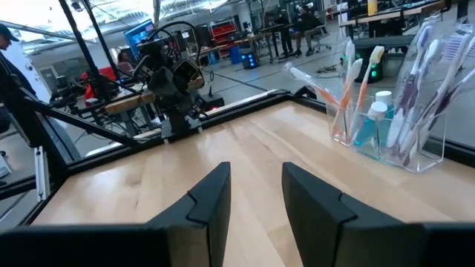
how much to move the arm left or right and up or down so it lines up with the toothbrush at pixel <353, 73>
Measure in centimetres. Roughly is fine. Use a full sentence.
Answer:
Aligning the claw with the toothbrush at pixel <353, 73> in the gripper's frame takes 20 cm right and 0 cm up.
Along the approach axis, how far is the toothbrush at pixel <353, 73> ahead of the jaws? Measure in centimetres. Roughly is fine. Use a full sentence.
Answer:
The along-axis distance from the fingertips to the toothbrush at pixel <353, 73> works out to 35 cm.
please estimate depth for the blue bottle at pixel <367, 133>
Measure in centimetres. Roughly is fine. Use a full sentence.
Answer:
The blue bottle at pixel <367, 133> lies at roughly 40 cm from the camera.
Lateral offset, tool tip to the blue bottle at pixel <367, 133>? Measure in centimetres. Roughly is fine. Use a full sentence.
Answer:
The off-center distance of the blue bottle at pixel <367, 133> from the gripper centerline is 21 cm right.
